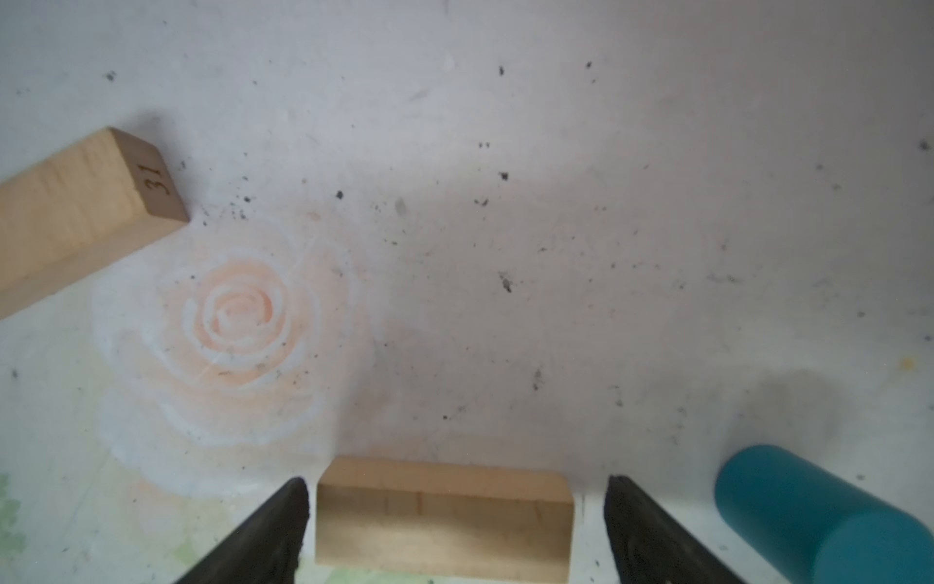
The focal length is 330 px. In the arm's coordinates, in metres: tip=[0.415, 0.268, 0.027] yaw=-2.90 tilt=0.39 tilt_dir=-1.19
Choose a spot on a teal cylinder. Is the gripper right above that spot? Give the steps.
Teal cylinder: pixel (818, 510)
Where the gripper would land: (453, 497)
Error right in the picture ~ 0.091 m
Error up in the picture ~ 0.005 m, ignoring height (the point only appears below the landing spot because of the viewpoint)
Picture right, in the arm's axes = (cos(yaw), sin(yaw)) = (cos(-2.90), sin(-2.90)) = (-0.971, -0.239)
Picture up, in the arm's axes = (-sin(yaw), cos(yaw)) = (0.239, -0.971)
Move = error right * picture right + error up * picture up = 0.091 * (-0.971, -0.239) + 0.005 * (0.239, -0.971) = (-0.087, -0.027) m
Goal = tip + move = (0.415, 0.268) + (-0.087, -0.027) = (0.328, 0.241) m
Distance to move = sqrt((-0.087)**2 + (-0.027)**2) = 0.091 m
Lined up (within 0.02 m)? 0.091 >= 0.02, so no
